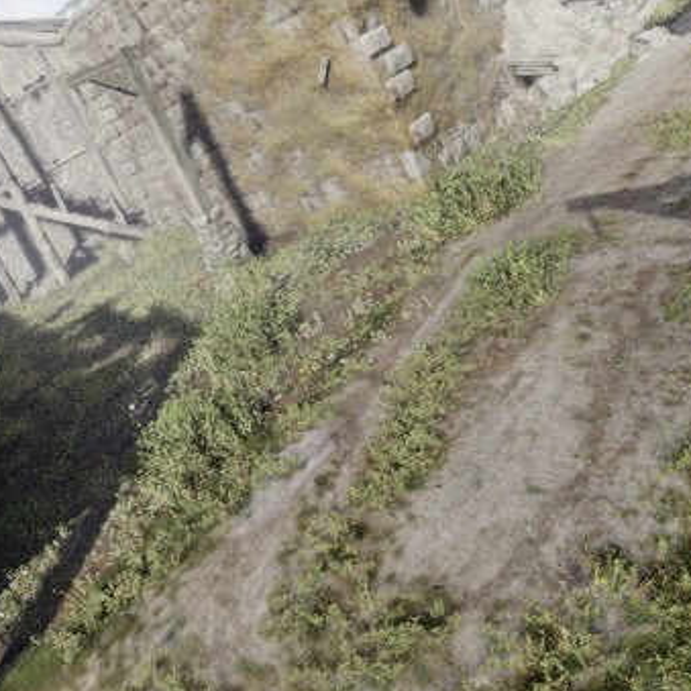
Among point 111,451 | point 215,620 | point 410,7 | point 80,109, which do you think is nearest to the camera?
point 215,620

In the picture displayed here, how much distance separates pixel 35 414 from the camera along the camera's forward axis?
12.5m

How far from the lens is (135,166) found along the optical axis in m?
18.5

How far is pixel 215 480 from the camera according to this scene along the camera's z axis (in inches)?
289

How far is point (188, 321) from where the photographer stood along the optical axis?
1349cm

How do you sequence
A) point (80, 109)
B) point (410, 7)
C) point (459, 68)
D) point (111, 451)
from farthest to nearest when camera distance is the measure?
point (80, 109) > point (459, 68) > point (410, 7) > point (111, 451)

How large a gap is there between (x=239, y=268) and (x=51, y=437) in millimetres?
4533

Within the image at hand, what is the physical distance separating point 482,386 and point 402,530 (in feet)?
5.66

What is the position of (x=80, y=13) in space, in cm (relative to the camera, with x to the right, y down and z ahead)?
(-710, -892, 1573)

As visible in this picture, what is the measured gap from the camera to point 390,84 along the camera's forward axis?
35.3ft

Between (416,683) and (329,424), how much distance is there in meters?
2.98

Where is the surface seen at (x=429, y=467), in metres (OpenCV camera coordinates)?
(0.67, 0.99, 5.89)

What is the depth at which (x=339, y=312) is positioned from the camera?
968 cm

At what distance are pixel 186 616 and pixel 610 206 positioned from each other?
6.54m

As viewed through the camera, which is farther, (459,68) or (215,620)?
(459,68)

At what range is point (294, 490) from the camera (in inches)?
252

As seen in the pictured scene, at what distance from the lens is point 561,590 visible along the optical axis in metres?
4.45

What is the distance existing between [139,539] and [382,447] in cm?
280

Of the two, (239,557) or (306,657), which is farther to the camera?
(239,557)

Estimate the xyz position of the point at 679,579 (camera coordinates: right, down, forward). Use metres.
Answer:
(1.80, 1.24, 4.07)

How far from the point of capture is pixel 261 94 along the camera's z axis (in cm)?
1223

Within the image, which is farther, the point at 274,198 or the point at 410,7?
the point at 274,198

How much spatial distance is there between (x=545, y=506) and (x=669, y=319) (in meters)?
2.20
